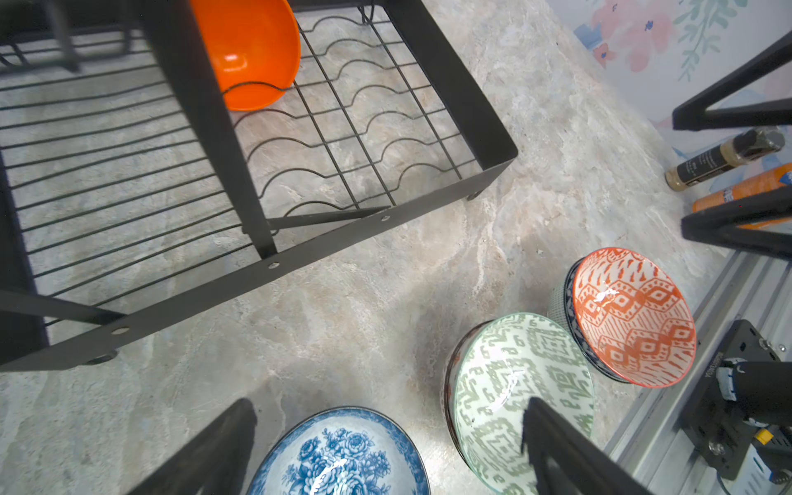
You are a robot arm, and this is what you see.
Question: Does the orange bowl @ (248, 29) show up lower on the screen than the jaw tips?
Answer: No.

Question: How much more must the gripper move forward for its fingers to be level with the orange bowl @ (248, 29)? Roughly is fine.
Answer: Roughly 252 millimeters ahead of the tips.

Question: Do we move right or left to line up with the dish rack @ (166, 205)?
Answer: Left.

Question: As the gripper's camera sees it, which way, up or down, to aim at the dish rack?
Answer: Move the hand up.

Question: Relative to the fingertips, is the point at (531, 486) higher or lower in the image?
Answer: The point at (531, 486) is lower in the image.

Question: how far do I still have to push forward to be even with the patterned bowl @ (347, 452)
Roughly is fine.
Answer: Approx. 69 millimeters.

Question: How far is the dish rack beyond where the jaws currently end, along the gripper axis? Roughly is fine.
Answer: Something like 184 millimeters.

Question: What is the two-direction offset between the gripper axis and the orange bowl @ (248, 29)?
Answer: In the end effector's frame, pointing the fingers straight at the orange bowl @ (248, 29) calls for a shift of 124 millimeters left and 145 millimeters up.

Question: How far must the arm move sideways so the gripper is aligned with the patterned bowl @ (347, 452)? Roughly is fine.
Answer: It's 31 millimeters left.

